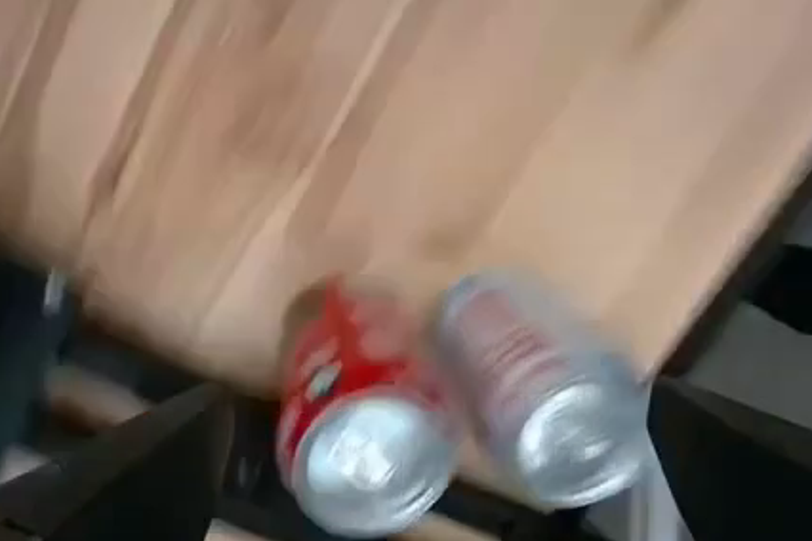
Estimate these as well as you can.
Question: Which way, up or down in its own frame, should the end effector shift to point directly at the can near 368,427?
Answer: Go down.

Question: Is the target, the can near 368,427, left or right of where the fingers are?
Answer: Looks like left.

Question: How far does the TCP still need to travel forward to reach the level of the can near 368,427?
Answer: About 3.3 inches.

